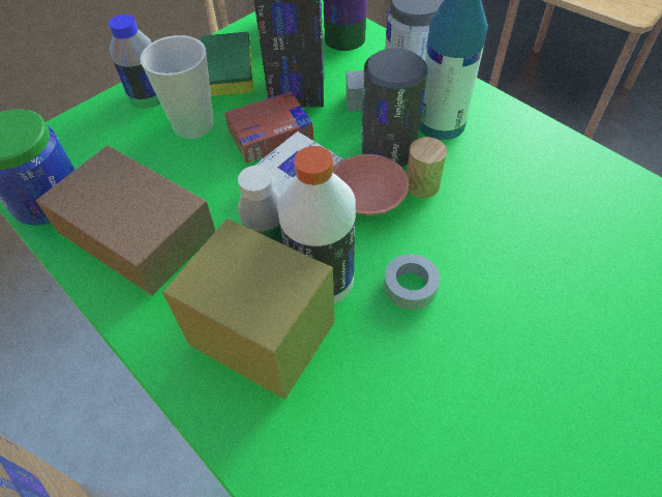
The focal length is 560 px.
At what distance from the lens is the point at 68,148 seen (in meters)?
0.687

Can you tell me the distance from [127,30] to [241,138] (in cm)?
18.4

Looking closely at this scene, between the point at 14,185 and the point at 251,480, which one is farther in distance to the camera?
the point at 14,185

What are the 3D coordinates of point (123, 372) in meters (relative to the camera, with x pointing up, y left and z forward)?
(-0.331, 0.555, 1.490)

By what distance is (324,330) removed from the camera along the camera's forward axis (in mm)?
515

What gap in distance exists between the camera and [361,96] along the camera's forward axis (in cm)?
69.7

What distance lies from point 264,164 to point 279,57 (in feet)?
0.449

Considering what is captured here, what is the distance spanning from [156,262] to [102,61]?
207.6cm

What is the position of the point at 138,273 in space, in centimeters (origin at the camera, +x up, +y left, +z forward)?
(-2.4, 18.4, 53.0)

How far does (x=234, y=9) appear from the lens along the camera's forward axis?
8.210 ft

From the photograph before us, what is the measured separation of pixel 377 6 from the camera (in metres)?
2.492

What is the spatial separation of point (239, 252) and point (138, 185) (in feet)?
0.573

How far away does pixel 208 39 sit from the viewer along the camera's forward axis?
0.772m

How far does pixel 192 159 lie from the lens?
67.1 centimetres

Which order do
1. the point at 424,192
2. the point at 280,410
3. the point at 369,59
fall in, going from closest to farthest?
the point at 280,410, the point at 369,59, the point at 424,192

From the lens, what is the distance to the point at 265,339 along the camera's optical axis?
16.61 inches

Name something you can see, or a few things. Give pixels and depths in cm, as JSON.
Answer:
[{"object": "cup", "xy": [181, 87], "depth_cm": 62.1}, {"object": "bowl", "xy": [373, 182], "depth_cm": 63.7}, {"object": "sponge", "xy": [229, 63], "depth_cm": 73.9}, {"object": "box", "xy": [128, 217], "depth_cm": 55.0}]

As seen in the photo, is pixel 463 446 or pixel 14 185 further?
pixel 14 185
